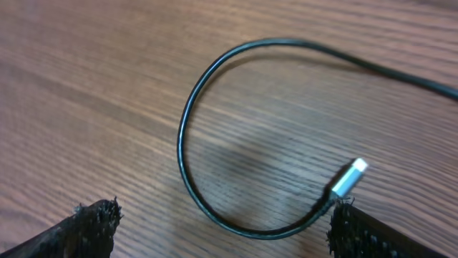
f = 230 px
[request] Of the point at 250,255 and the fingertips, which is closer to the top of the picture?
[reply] The fingertips
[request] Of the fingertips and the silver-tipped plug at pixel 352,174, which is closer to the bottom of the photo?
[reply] The fingertips
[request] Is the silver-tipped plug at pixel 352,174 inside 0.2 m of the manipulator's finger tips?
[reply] Yes
